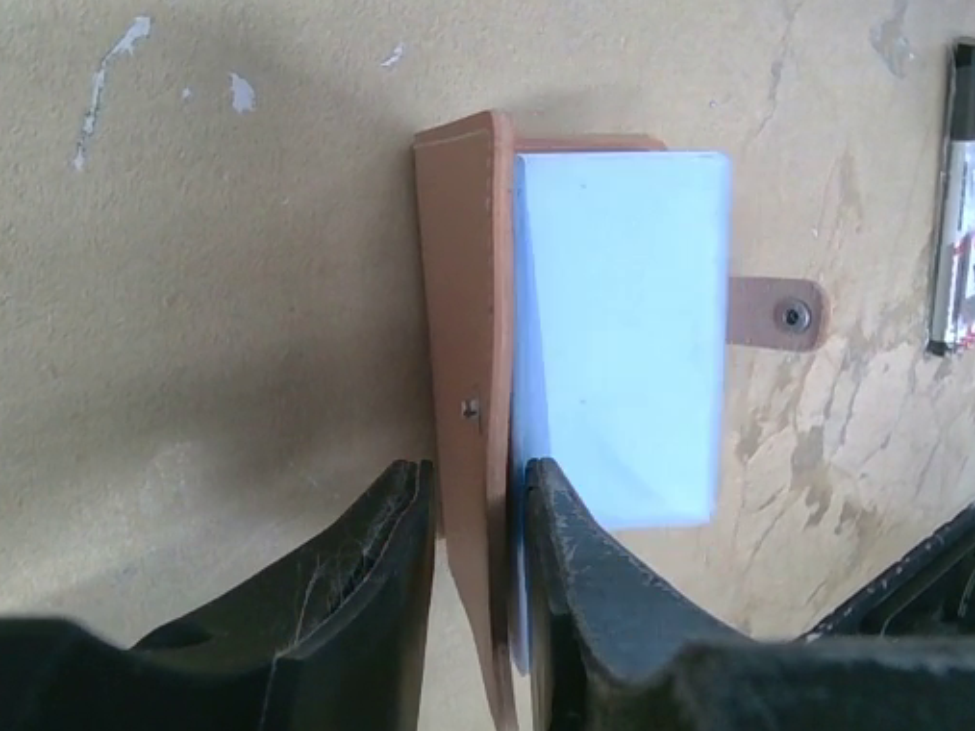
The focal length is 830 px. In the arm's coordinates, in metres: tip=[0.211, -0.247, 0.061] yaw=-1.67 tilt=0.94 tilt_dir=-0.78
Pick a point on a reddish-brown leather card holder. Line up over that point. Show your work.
Reddish-brown leather card holder: pixel (464, 254)
Where the gripper would land: (479, 478)
Offset right in the picture ≈ 0.007 m
Offset up in the picture ≈ 0.040 m
Picture right, in the arm's axes = (cos(yaw), sin(yaw)) = (cos(-1.67), sin(-1.67)) = (-0.099, -0.995)
Picture up, in the arm's axes = (-sin(yaw), cos(yaw)) = (0.995, -0.099)
Move = offset right × picture right + offset up × picture up = 0.007 × (-0.099, -0.995) + 0.040 × (0.995, -0.099) = (0.039, -0.011) m
New position = tip + move = (0.211, -0.247) + (0.039, -0.011) = (0.250, -0.258) m
Distance to move = √(0.039² + (-0.011)²) = 0.041 m
Already lined up (within 0.02 m)? 0.041 ≥ 0.02, so no
